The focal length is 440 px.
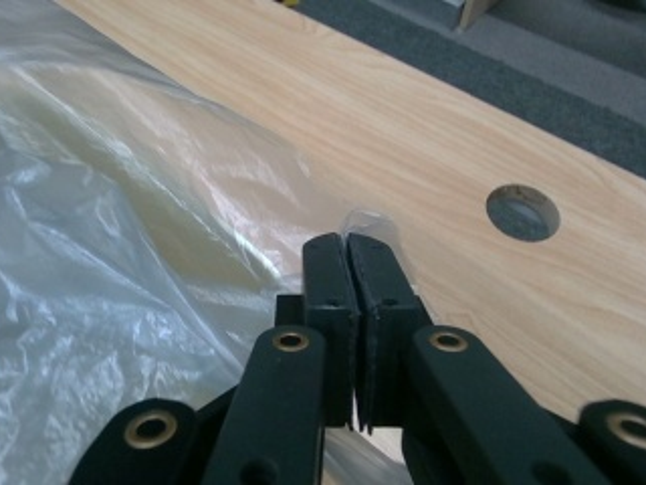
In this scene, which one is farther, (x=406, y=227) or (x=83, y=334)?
(x=406, y=227)

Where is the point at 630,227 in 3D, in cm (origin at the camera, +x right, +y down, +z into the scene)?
(20.8, -1.0, 30.4)

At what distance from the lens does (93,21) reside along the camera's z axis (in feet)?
1.42

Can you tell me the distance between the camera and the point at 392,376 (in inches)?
3.12

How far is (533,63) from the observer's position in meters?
1.35

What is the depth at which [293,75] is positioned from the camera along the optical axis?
1.269ft

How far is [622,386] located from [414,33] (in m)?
1.41

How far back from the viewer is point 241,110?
36.2cm

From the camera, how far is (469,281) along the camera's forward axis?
0.28 meters

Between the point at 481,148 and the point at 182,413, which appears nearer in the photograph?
the point at 182,413

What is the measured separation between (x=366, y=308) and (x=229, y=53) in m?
0.39

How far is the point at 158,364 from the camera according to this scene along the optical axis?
0.21 meters

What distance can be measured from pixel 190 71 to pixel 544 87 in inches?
47.65

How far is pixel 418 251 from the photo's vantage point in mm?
291

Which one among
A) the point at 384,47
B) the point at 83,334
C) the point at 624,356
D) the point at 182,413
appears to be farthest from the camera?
the point at 384,47

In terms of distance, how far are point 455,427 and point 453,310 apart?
224 millimetres

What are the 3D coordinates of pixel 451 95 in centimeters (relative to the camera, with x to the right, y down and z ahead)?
(10.8, -12.4, 37.4)
